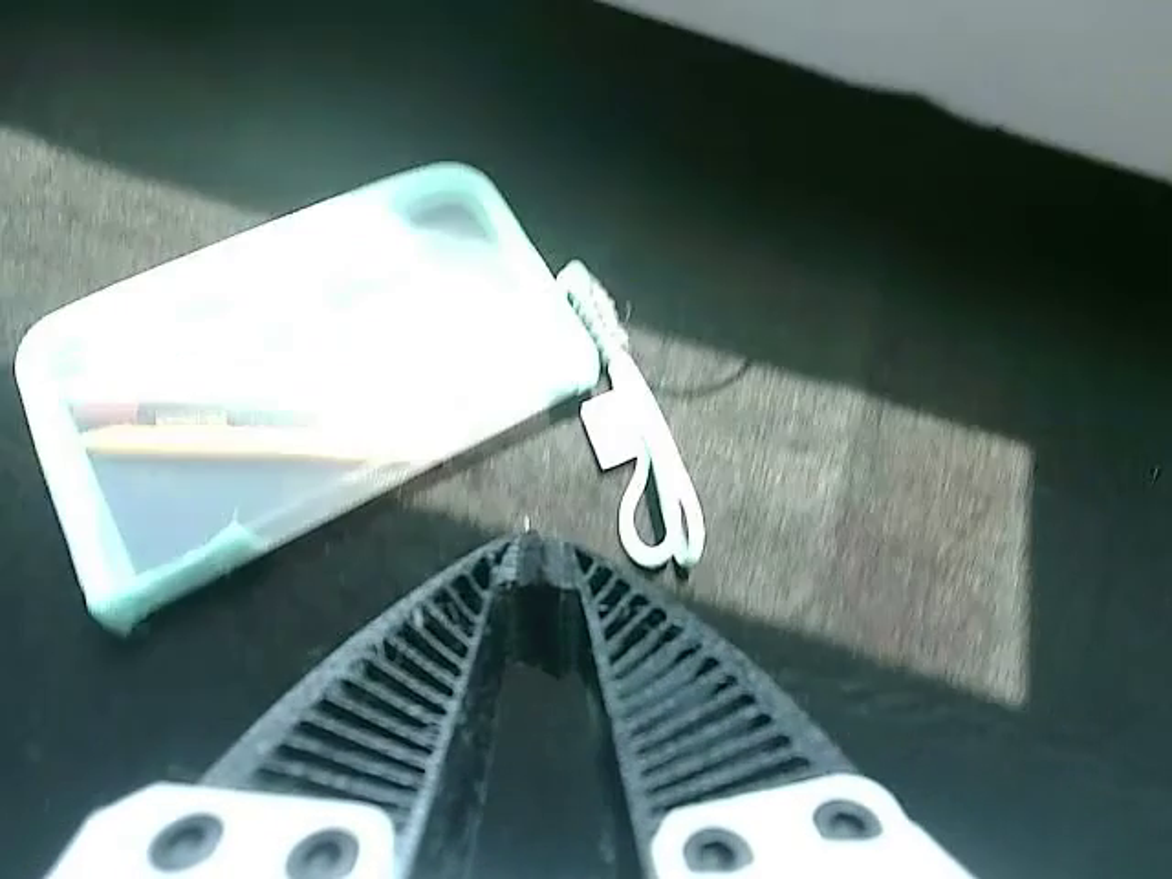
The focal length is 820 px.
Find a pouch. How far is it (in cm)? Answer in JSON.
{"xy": [310, 374], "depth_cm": 36.7}
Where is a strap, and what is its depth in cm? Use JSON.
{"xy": [641, 480], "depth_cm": 36.6}
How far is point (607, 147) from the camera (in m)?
0.42
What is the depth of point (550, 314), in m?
0.39
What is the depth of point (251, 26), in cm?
42.7
